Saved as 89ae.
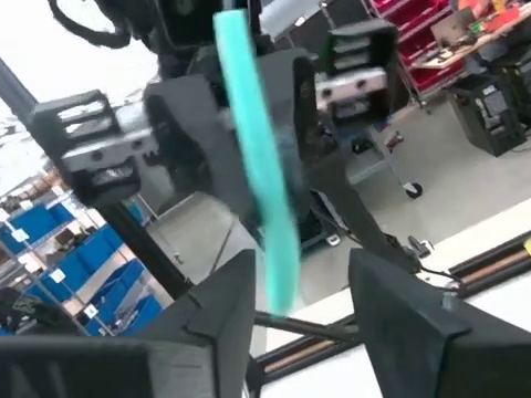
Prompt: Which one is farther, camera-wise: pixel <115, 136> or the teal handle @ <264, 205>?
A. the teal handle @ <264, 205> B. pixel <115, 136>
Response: B

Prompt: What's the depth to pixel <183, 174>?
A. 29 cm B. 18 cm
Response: B

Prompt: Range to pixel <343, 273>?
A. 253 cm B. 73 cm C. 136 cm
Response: A

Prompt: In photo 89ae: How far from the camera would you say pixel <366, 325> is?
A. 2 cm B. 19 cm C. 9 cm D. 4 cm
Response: C

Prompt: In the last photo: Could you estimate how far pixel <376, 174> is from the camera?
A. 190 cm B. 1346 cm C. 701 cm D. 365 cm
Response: D

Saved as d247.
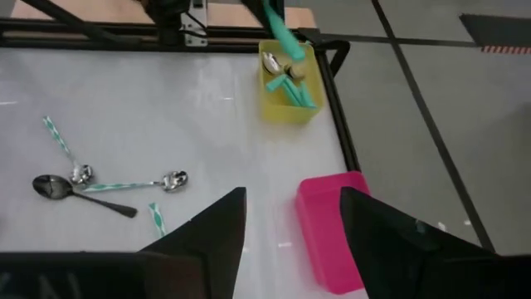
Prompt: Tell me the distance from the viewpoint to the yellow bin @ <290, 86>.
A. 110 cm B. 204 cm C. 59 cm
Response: C

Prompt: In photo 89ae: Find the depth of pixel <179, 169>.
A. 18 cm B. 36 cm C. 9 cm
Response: A

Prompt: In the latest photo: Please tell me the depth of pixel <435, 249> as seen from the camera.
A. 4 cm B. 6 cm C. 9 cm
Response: B

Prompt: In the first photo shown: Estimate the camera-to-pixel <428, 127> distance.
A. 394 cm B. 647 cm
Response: A

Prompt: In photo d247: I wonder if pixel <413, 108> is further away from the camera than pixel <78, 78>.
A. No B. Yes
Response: B

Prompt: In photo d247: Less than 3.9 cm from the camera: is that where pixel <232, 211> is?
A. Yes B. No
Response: B

